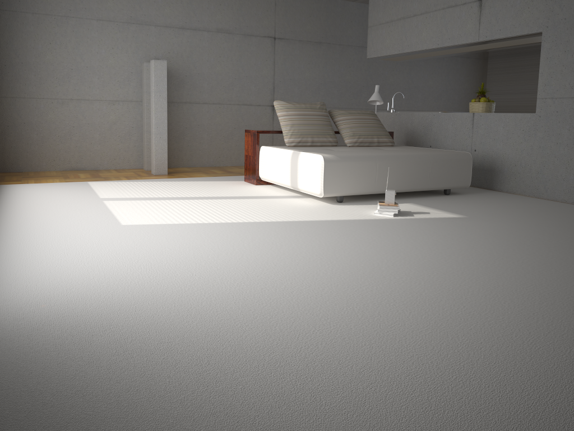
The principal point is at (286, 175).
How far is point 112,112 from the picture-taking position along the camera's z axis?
7.85 meters

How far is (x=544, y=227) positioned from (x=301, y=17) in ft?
20.4

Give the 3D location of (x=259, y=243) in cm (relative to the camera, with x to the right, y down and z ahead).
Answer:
(-19, 49, 355)

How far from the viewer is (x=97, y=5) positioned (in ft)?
24.8

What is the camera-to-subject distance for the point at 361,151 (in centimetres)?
575

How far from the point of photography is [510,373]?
1803 mm

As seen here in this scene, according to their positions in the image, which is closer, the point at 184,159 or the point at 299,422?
the point at 299,422

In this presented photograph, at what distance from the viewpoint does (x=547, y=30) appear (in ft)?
18.9

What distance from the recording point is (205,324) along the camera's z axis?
216 centimetres

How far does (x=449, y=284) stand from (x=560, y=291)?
0.58 m

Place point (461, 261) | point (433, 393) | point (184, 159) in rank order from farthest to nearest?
point (184, 159)
point (461, 261)
point (433, 393)

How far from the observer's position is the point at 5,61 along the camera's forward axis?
7.11 metres

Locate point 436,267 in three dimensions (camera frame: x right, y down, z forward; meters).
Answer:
(0.93, 0.57, 3.06)

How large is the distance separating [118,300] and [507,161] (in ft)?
17.7

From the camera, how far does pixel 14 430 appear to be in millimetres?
1418

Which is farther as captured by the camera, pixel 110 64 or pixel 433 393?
pixel 110 64

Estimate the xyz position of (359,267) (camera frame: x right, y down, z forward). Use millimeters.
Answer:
(442, 561, 3040)

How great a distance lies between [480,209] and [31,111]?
6.32 meters

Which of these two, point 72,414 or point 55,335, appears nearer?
point 72,414

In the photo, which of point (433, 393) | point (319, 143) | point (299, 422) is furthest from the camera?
point (319, 143)

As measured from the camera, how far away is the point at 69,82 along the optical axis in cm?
752

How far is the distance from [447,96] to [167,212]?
8242 millimetres

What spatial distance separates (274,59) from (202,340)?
24.8 feet
